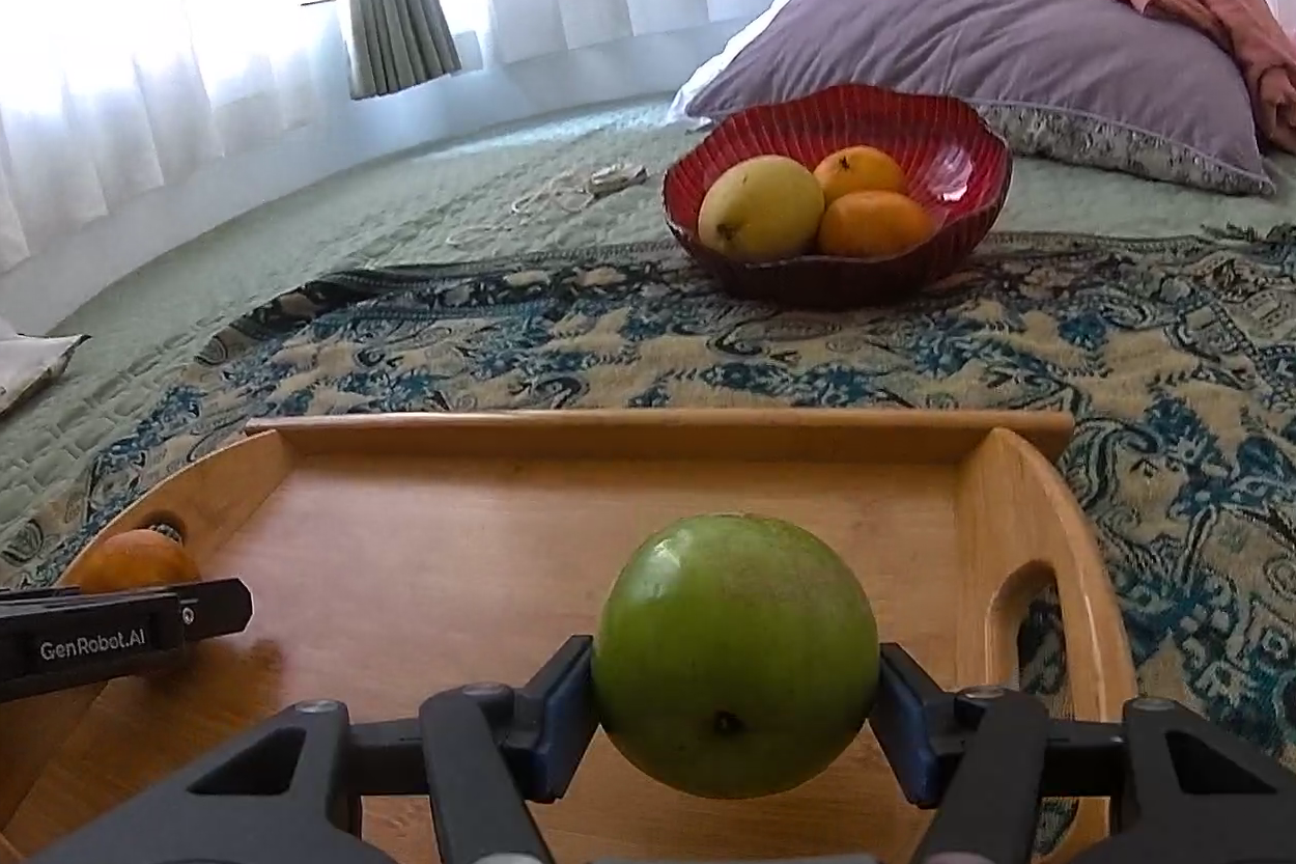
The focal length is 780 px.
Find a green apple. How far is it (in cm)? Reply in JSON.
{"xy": [735, 655], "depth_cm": 10.8}
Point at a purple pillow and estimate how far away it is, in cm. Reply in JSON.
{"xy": [974, 32], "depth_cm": 69.8}
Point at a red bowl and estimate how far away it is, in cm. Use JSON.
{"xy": [954, 124], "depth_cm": 46.4}
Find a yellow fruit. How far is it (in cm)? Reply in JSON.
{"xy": [760, 205], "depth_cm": 41.2}
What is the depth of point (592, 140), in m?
1.07
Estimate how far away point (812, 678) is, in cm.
11.0
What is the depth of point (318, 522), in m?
0.29
